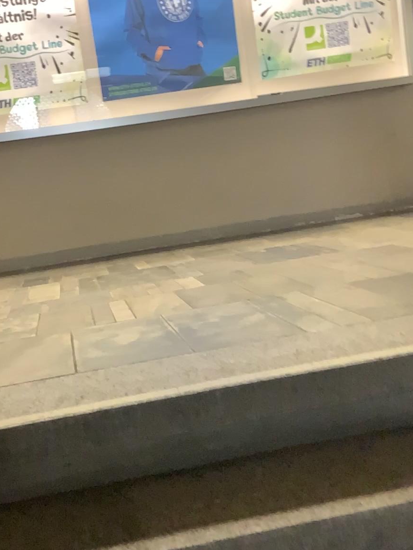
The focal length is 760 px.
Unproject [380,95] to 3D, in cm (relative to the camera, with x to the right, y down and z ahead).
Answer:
(107, -111, 478)

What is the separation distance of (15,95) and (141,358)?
117 inches

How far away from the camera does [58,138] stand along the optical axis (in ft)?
14.4

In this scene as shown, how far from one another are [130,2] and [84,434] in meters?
3.51

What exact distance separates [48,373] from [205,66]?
124 inches

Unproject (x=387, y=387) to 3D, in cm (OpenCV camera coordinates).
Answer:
(37, 23, 156)

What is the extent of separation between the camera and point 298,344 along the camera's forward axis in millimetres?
1707

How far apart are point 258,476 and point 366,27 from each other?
12.6 ft

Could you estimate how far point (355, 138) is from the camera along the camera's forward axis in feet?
15.7

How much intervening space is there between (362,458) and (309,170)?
346cm

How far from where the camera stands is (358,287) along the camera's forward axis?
7.56ft

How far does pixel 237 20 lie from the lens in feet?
14.9

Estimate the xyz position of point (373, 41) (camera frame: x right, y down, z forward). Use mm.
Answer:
(1008, -1414, 4686)

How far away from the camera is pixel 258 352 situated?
1.68 metres

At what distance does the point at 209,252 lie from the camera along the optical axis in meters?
4.17

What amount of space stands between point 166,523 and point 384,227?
9.78 feet

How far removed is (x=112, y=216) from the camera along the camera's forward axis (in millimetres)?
4548

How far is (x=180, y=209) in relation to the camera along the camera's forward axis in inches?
182
